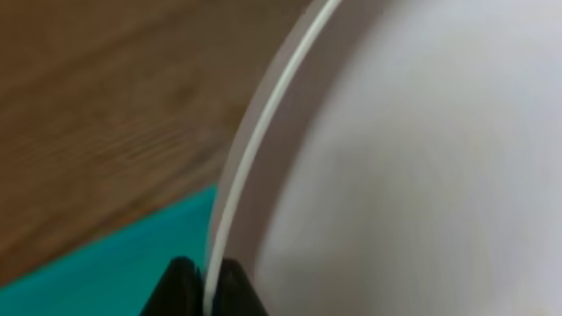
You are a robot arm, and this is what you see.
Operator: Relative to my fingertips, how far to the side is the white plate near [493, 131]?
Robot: 61mm to the right
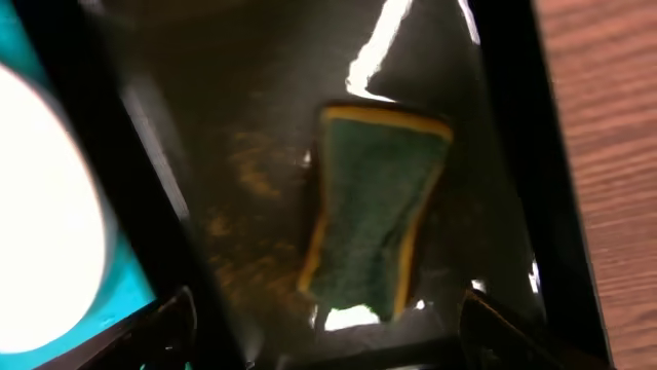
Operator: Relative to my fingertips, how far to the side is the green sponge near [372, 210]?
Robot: 20mm to the right
